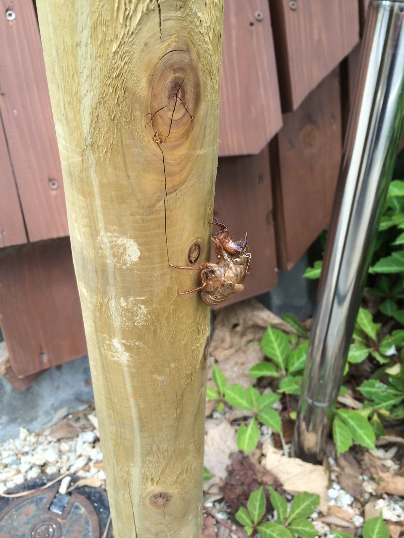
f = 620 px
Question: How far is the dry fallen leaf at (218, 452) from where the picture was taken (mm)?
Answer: approx. 662 millimeters

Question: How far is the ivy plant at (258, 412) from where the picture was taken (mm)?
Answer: approx. 651 millimeters

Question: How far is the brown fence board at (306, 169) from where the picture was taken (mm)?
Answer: approx. 700 millimeters

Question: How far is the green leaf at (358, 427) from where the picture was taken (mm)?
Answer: approx. 635 millimeters

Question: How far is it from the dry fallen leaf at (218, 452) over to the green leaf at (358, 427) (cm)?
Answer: approx. 15 centimeters

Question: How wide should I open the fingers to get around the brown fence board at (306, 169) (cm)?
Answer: approx. 7 centimeters

